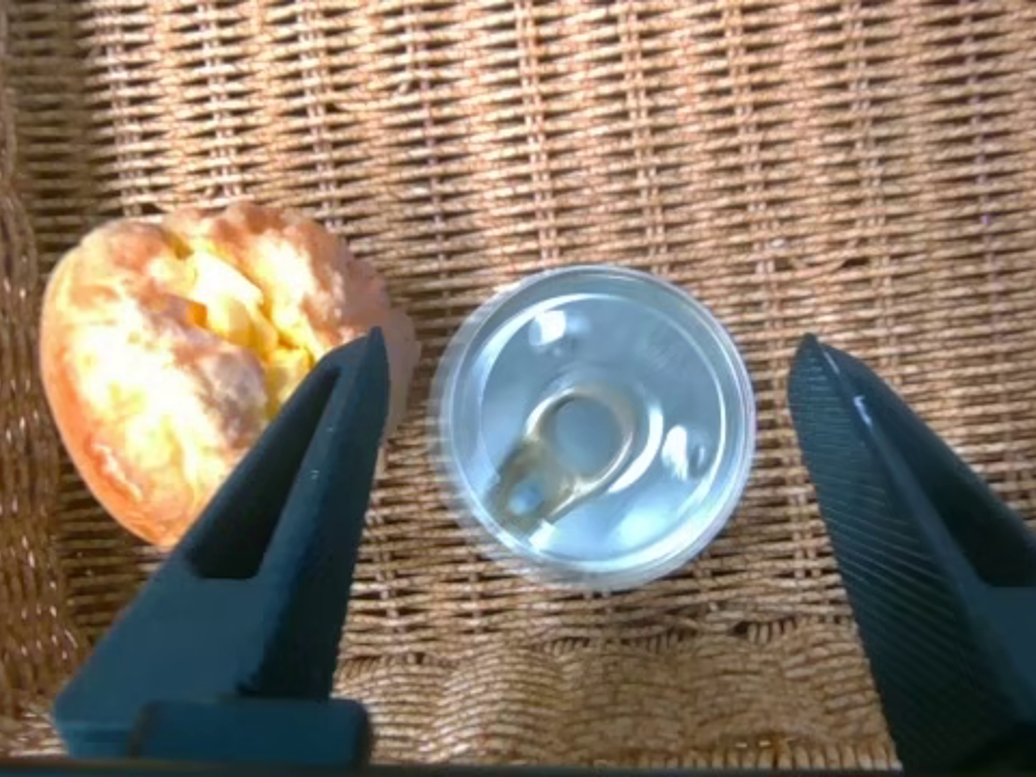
In reality, the tin is 3 in wide.
The image puts the tin at a depth of 6 in.
